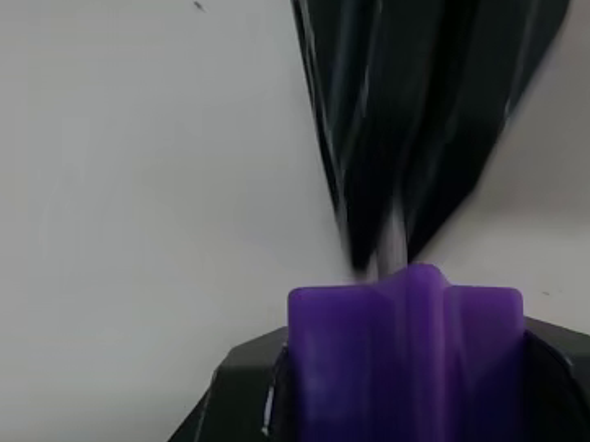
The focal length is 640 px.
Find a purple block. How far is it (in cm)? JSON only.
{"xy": [408, 361], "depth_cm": 7.9}
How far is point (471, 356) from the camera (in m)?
0.08
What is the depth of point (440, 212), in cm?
8.9
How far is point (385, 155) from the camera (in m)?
0.08
